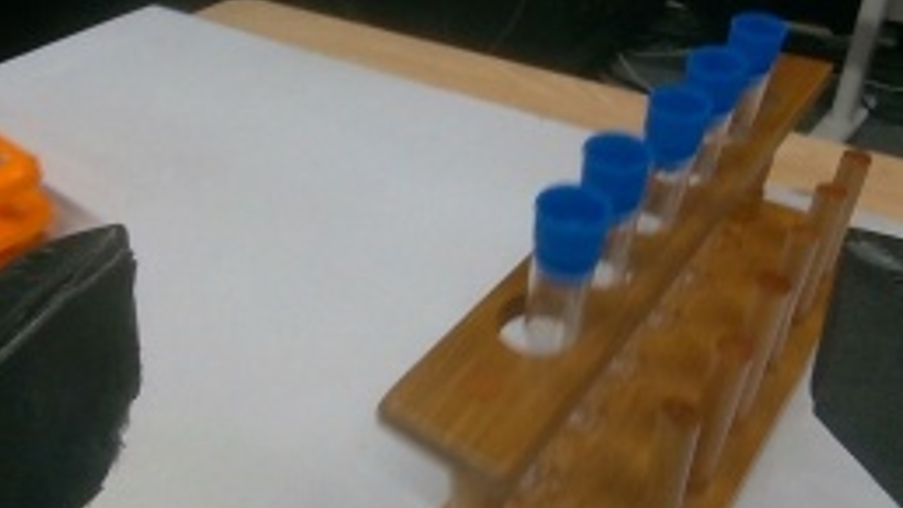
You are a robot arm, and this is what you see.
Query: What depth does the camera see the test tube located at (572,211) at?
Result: 17.1 cm
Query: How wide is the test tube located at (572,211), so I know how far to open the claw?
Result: 1.3 cm
